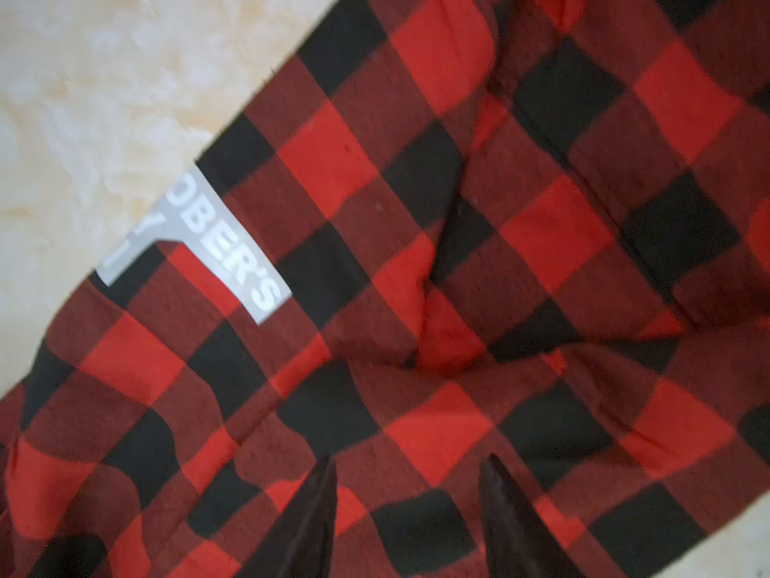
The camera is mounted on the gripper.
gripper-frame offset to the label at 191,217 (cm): 10.6 left; 4.4 up; 10.2 forward
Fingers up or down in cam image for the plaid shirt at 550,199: up
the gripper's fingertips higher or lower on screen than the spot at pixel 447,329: lower
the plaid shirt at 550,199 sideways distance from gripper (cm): 6.8 right
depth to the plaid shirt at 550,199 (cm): 14.8
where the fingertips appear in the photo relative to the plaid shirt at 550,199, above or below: below
